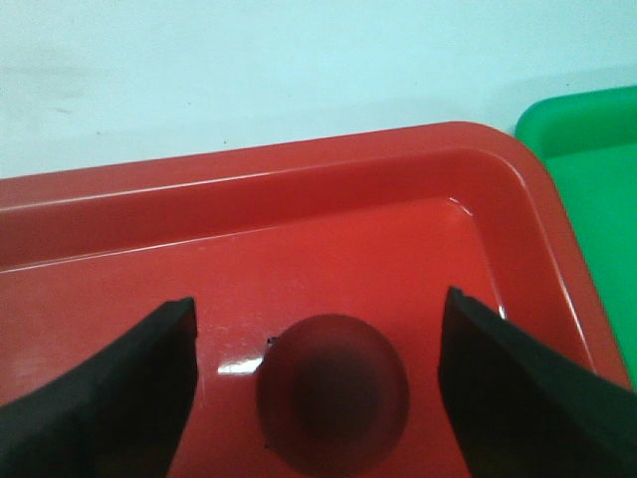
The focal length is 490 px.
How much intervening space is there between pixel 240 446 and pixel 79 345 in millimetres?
71

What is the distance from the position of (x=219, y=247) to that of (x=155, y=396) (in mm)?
115

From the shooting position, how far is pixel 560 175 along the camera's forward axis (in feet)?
0.790

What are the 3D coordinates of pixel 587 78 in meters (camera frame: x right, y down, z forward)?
(0.145, -0.075, 0.266)

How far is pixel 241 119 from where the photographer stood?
229 mm

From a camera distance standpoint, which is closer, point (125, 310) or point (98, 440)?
point (98, 440)

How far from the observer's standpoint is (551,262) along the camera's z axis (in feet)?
0.631

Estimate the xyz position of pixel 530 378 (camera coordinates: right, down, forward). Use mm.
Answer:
(34, 26, 79)

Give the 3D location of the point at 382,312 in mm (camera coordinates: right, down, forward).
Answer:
(27, 40, 206)

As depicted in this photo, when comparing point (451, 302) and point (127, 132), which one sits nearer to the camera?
point (451, 302)

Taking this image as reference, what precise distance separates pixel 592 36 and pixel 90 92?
267mm

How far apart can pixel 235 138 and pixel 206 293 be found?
72 millimetres

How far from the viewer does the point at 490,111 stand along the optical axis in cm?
25.0

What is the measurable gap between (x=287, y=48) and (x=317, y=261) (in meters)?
0.111

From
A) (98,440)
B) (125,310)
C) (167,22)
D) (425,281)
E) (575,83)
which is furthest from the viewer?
(575,83)

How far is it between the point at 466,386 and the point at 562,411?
0.033 meters

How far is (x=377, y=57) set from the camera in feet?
0.827

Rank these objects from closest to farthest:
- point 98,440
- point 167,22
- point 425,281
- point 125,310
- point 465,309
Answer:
point 98,440, point 465,309, point 125,310, point 425,281, point 167,22

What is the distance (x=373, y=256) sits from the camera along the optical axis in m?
0.213

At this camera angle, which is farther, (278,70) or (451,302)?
(278,70)

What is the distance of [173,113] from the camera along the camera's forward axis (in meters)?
0.225

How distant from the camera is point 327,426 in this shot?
0.579ft

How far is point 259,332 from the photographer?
19.6 cm
